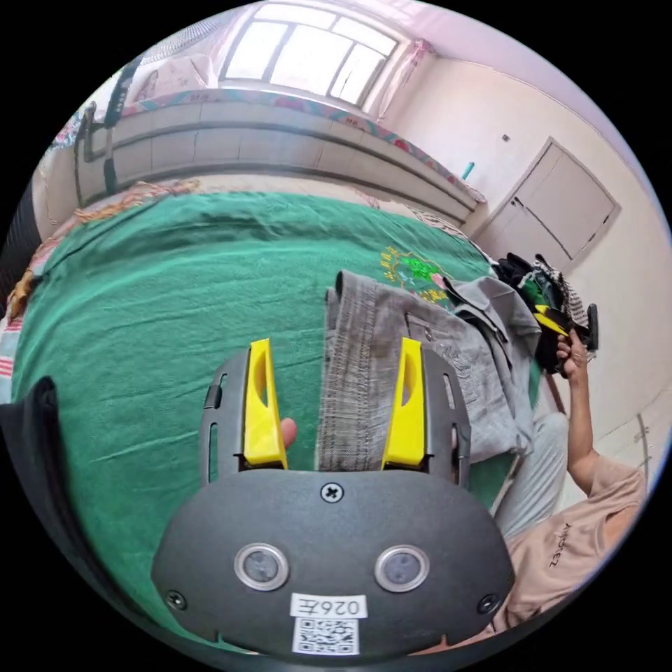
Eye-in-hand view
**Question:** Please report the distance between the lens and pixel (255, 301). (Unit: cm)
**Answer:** 27.2 cm

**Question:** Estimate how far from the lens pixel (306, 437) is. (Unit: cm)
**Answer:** 20.5 cm

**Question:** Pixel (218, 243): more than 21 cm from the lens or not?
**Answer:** yes

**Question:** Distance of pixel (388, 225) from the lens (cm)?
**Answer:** 58.1 cm

